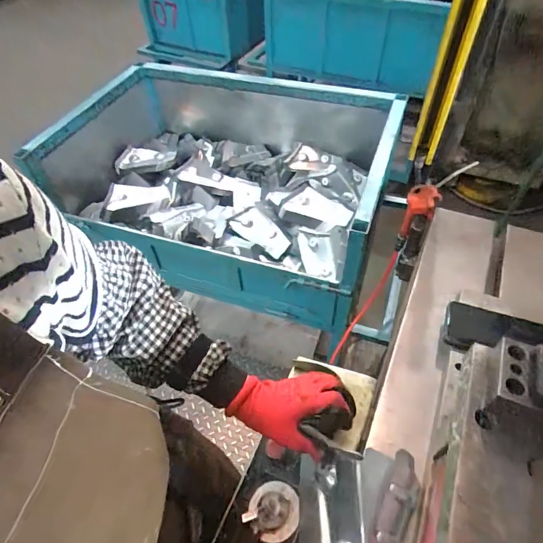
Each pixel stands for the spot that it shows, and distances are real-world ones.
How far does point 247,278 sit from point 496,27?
1.73 meters

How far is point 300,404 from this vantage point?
1.448 feet

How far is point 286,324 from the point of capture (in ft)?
5.45

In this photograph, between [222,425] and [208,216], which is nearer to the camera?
[222,425]

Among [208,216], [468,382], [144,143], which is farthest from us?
[144,143]

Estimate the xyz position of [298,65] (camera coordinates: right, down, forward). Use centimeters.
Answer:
(15.7, -118.5, 221.7)

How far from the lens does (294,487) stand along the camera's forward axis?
1.643ft

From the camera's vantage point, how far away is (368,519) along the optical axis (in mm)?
428

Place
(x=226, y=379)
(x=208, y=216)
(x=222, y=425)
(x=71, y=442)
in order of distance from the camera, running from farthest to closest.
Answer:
(x=208, y=216) → (x=222, y=425) → (x=226, y=379) → (x=71, y=442)

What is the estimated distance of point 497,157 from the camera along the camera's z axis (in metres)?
2.35

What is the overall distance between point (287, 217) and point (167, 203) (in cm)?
39.9

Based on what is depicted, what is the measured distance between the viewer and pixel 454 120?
2226 millimetres

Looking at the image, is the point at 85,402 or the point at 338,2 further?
the point at 338,2

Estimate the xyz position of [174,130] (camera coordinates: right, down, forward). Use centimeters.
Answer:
(-39.0, -57.0, 155.0)

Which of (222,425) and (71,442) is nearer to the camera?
(71,442)

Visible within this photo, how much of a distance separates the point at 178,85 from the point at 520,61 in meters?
1.67

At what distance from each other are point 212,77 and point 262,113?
0.21 m

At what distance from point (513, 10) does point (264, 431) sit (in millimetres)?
2152

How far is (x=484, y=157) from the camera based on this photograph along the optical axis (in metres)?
2.38

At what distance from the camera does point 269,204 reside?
1222 mm

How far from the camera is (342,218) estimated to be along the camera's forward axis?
3.670 ft

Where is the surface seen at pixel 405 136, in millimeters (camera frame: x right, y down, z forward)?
(876, -887, 2524)

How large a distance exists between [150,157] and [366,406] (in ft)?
3.75
